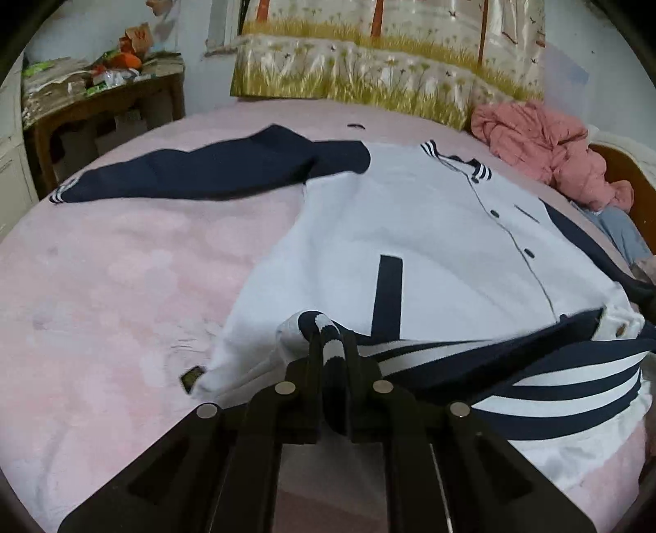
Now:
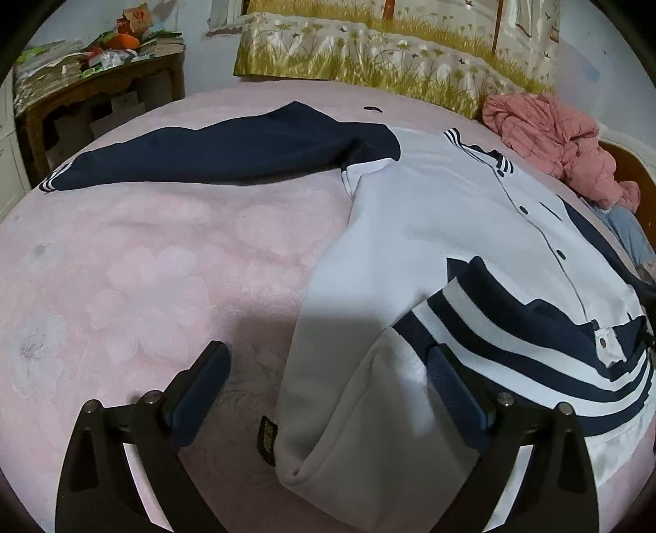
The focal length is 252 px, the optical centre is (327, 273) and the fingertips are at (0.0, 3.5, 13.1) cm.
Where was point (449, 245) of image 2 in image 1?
[389, 244]
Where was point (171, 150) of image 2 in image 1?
[166, 170]
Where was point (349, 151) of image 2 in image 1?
[310, 168]
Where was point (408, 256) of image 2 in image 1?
[346, 256]
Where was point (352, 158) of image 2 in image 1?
[310, 173]
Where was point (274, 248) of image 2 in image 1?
[233, 250]
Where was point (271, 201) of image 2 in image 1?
[241, 213]
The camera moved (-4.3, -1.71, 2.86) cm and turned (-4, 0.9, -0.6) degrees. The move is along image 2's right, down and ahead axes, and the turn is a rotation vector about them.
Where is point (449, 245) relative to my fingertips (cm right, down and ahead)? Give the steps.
In image 1: (389, 244)
Lens distortion: too large to triangulate
Estimated depth ≈ 17.0 cm
Right of the camera ≈ 9.0 cm
Down from the camera ≈ -2.0 cm
From the fingertips = (right, down, depth) − fingertips = (9.0, -2.0, 17.0) − (0.0, 3.5, 13.1) = (9.0, -5.5, 3.9) cm
Would the fingertips close on that exact spot? no
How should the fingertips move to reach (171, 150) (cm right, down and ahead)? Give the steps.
In image 1: (166, 170)
Lens distortion: too large to triangulate
Estimated depth ≈ 21.9 cm
Right of the camera ≈ -17.6 cm
Down from the camera ≈ -13.9 cm
From the fingertips = (right, down, depth) − fingertips = (-17.6, -13.9, 21.9) − (0.0, 3.5, 13.1) = (-17.6, -17.4, 8.8) cm
Would the fingertips close on that exact spot? no
